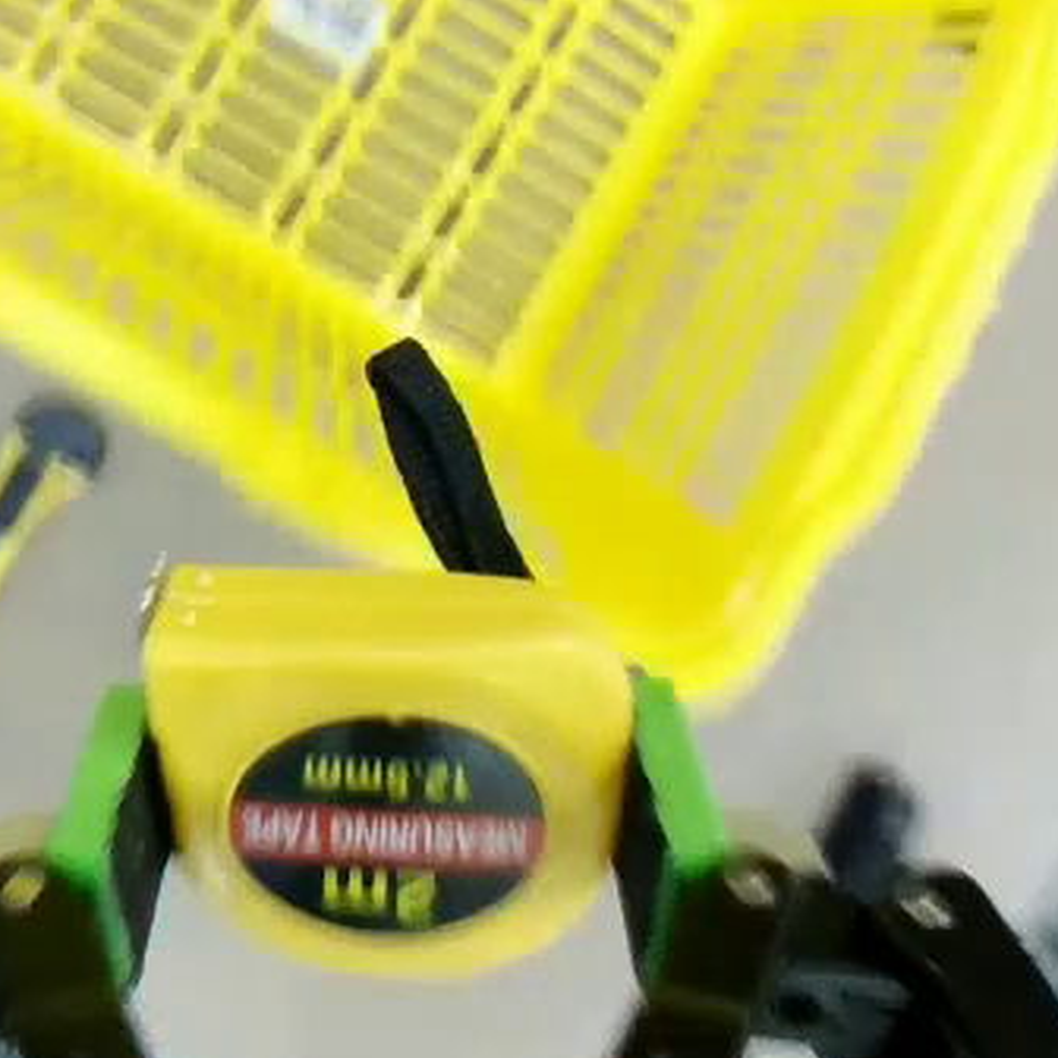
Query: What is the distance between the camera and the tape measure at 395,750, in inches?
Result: 4.7
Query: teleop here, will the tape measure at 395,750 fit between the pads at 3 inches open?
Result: yep
